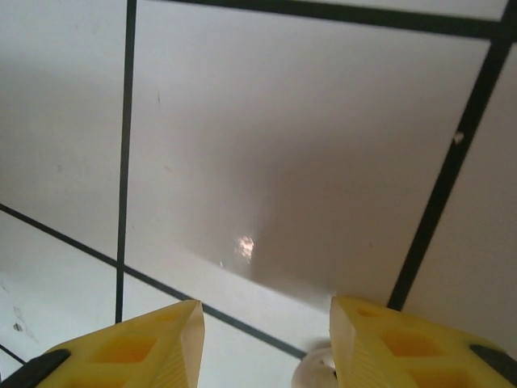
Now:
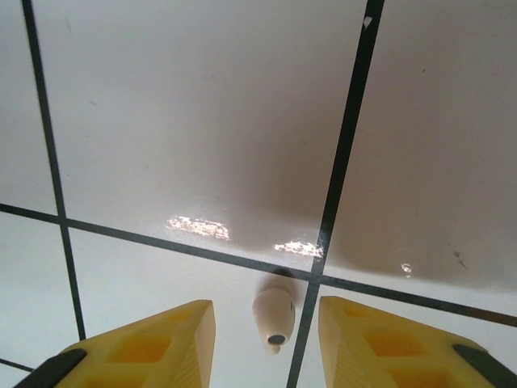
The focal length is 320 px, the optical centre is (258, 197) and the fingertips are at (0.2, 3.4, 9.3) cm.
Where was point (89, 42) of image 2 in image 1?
[174, 115]
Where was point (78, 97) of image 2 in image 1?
[155, 161]
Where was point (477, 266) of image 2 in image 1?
out of view
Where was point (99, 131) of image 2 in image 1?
[167, 194]
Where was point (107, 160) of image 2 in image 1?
[169, 220]
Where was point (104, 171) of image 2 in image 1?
[164, 230]
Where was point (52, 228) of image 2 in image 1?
[110, 270]
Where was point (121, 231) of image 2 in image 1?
[166, 286]
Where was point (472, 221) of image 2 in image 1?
out of view
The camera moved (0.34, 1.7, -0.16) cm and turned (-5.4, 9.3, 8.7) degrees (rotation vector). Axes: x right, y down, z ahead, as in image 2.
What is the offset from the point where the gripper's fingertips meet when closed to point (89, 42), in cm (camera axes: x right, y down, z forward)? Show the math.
In image 1: (174, 115)
Lens distortion: small
Corrected for the turn = (174, 115) rotated by (5.4, -9.3, -8.7) degrees = (97, 95)
Parallax in y = 95 - 42 = 53 px
Pixels from centre = 95 - 197 = -102 px
Depth = (focal length * move down - pixels from centre * move ahead) / parallax = (320 * 1.7 - (-102) * (-0.16)) / 53 = (544 - 16.32) / 53 = 527.68 / 53 = 10.0 cm
Right of the camera = (x - centre x) * depth / focal length = (89 - 258) * 10.0 / 320 = -5.3 cm
Down from the camera = (y - centre y) * depth / focal length = (42 - 197) * 10.0 / 320 = -4.8 cm
From the fingertips = (right, down, depth) - fingertips = (-5.3, -4.8, 10.0) - (0.2, 3.4, 9.3) = (-5.5, -8.2, 0.7) cm
Would closing now pinch that exact spot? no
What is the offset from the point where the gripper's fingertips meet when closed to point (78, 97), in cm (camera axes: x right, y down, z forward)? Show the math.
In image 1: (155, 161)
Lens distortion: small
Corrected for the turn = (155, 161) rotated by (5.4, -9.3, -8.7) degrees = (85, 148)
Parallax in y = 148 - 97 = 51 px
Pixels from centre = 148 - 197 = -49 px
Depth = (focal length * move down - pixels from centre * move ahead) / parallax = (320 * 1.7 - (-49) * (-0.16)) / 51 = (544 - 7.84) / 51 = 536.16 / 51 = 10.5 cm
Right of the camera = (x - centre x) * depth / focal length = (78 - 258) * 10.5 / 320 = -5.9 cm
Down from the camera = (y - centre y) * depth / focal length = (97 - 197) * 10.5 / 320 = -3.3 cm
From the fingertips = (right, down, depth) - fingertips = (-5.9, -3.3, 10.5) - (0.2, 3.4, 9.3) = (-6.1, -6.7, 1.2) cm
Would closing now pinch that exact spot? no
